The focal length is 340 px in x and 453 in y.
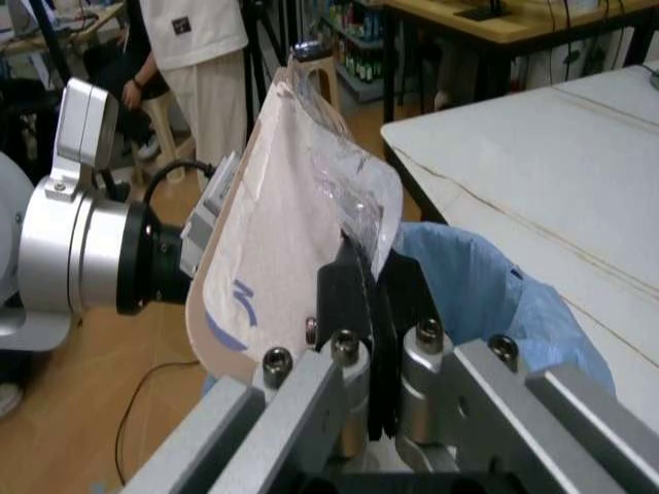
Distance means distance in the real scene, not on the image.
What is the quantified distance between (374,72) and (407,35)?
1.793ft

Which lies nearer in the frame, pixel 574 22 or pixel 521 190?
pixel 521 190

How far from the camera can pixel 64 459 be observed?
3.633ft

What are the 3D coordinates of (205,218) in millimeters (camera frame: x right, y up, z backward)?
(-96, 19, -261)

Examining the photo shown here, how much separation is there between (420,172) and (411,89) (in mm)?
2503

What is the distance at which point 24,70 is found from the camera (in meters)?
2.111

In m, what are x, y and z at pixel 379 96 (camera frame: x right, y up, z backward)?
(0.473, 1.050, -3.028)

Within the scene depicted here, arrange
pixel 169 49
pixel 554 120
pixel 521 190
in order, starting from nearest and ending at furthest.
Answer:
pixel 521 190
pixel 554 120
pixel 169 49

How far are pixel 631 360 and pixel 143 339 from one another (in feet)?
5.128

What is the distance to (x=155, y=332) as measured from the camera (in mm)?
1442

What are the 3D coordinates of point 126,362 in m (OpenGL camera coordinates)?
(-0.821, -0.344, -1.347)

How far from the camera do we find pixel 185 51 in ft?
3.127

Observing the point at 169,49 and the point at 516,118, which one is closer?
the point at 516,118

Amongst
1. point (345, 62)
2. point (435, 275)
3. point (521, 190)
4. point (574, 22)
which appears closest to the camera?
point (435, 275)

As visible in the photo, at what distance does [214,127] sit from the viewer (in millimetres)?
1080

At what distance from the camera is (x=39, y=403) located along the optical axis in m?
1.260

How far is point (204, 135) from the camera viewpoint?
109.8cm

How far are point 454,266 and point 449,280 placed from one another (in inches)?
0.45

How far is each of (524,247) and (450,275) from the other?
0.657 feet

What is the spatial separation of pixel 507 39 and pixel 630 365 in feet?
3.668

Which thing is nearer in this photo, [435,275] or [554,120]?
[435,275]

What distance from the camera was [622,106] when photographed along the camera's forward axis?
0.635 metres

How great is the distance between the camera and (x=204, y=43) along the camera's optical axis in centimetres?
94.7
